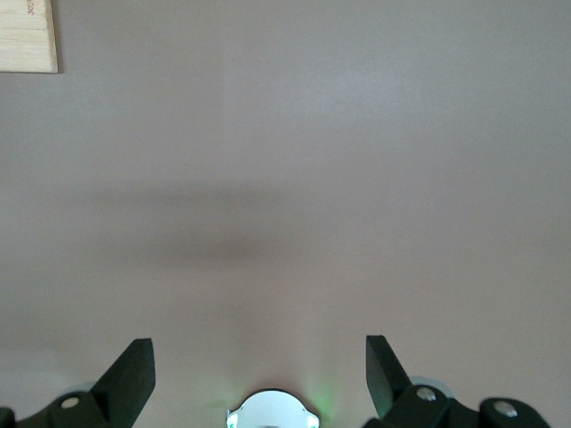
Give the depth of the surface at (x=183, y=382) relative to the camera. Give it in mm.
Depth: 735 millimetres.
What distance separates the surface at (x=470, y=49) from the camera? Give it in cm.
The depth is 57.6 centimetres.
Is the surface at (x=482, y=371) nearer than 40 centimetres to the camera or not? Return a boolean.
false
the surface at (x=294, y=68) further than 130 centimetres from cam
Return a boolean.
false
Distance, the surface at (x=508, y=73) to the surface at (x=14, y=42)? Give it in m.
I get 0.809 metres.
